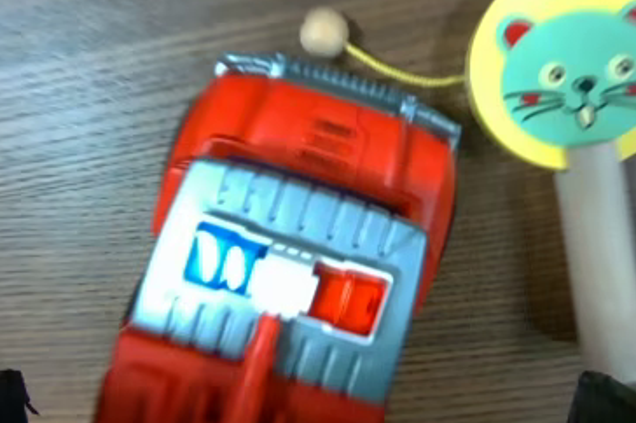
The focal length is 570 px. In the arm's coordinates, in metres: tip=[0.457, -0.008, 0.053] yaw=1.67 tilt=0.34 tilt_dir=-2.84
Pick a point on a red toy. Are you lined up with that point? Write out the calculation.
Red toy: at (303, 221)
Where the gripper would land: (296, 399)
Offset right in the picture ≈ 0.001 m
Offset up in the picture ≈ 0.032 m
Picture right, in the arm's axes = (cos(yaw), sin(yaw)) = (cos(1.67), sin(1.67)) = (-0.099, 0.995)
Picture up, in the arm's axes = (-sin(yaw), cos(yaw)) = (-0.995, -0.099)
Move = offset right × picture right + offset up × picture up = 0.001 × (-0.099, 0.995) + 0.032 × (-0.995, -0.099) = (-0.032, -0.002) m
Goal = tip + move = (0.457, -0.008) + (-0.032, -0.002) = (0.425, -0.010) m
Distance to move = √((-0.032)² + (-0.002)²) = 0.032 m
Lined up (within 0.02 m)? 0.032 ≥ 0.02, so no
